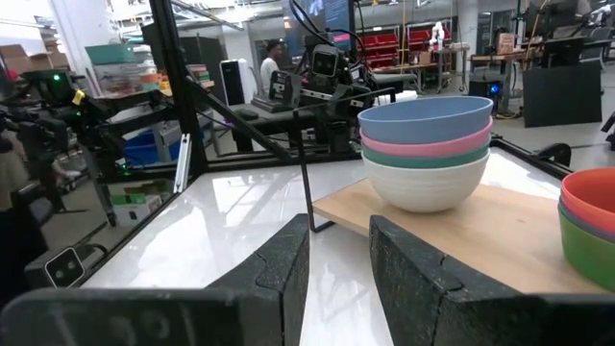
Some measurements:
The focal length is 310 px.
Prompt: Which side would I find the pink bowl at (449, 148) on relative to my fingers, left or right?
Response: I'm going with right.

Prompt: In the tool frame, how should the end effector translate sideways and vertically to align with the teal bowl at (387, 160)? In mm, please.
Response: The in-plane displacement from the gripper axis to the teal bowl at (387, 160) amounts to 77 mm to the right and 53 mm down.

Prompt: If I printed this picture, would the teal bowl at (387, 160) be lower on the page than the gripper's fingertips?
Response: No.

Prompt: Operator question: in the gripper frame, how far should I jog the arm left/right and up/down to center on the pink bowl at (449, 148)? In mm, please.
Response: Go 135 mm to the right and 33 mm down.

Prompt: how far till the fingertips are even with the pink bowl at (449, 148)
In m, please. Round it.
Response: Still 0.22 m.

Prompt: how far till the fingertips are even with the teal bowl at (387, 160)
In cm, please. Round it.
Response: Approx. 24 cm.

